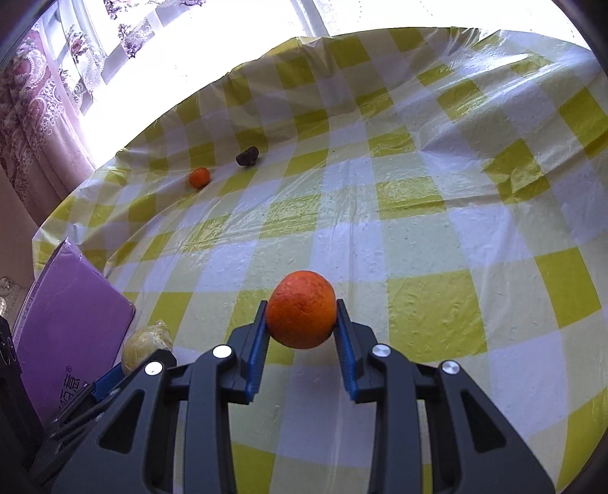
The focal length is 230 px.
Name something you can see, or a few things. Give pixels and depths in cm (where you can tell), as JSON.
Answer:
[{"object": "orange", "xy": [301, 309], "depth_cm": 9.6}, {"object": "pear", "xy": [146, 343], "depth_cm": 12.4}, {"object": "purple storage box", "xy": [72, 330]}, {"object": "small tangerine", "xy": [199, 177], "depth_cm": 37.6}, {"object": "dark brown fruit", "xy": [247, 156], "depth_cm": 34.9}]

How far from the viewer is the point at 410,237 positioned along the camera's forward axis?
15.8 centimetres

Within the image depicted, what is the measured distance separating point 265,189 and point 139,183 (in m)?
0.336

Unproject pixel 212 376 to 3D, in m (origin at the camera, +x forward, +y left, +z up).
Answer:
(0.065, 0.029, -0.041)

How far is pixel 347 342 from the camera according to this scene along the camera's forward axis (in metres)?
0.084

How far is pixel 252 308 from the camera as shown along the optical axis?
0.166 meters

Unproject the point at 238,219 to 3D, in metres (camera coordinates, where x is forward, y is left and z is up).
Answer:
(0.260, 0.074, 0.036)

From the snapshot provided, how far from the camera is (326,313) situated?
9.8 cm

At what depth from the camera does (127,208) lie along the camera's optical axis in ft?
1.166

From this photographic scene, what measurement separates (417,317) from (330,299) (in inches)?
2.28

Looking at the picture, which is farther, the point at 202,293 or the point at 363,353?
the point at 202,293

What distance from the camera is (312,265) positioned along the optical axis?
17.4 centimetres

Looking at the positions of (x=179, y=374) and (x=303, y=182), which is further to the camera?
(x=303, y=182)

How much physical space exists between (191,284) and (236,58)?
0.432 meters

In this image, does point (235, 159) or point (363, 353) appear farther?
point (235, 159)

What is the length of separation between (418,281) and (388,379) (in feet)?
0.285

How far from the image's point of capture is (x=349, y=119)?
1.080 feet

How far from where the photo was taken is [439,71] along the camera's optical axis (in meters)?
0.222
